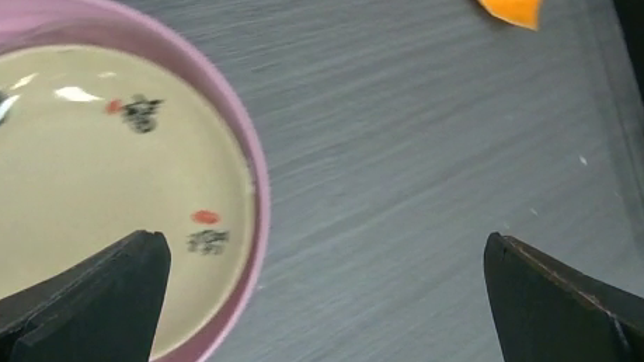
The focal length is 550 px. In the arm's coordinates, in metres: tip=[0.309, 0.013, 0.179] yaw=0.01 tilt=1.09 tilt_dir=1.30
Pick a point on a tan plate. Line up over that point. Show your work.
Tan plate: pixel (52, 152)
Going straight down, the gripper lands at: (187, 249)
Error right in the picture ≈ -0.063 m
Error up in the picture ≈ 0.045 m
Picture right, in the arm's axes = (cos(yaw), sin(yaw)) = (cos(0.01), sin(0.01)) = (1.000, 0.010)
Picture up, in the arm's axes = (-sin(yaw), cos(yaw)) = (-0.010, 1.000)
Move = error right × picture right + error up × picture up = -0.063 × (1.000, 0.010) + 0.045 × (-0.010, 1.000) = (-0.063, 0.044) m
New position = tip + move = (0.309, 0.013) + (-0.063, 0.044) = (0.246, 0.057) m
Length of the move = √((-0.063)² + 0.044²) = 0.077 m
Lined up before the move (within 0.02 m)? 0.077 ≥ 0.02, so no
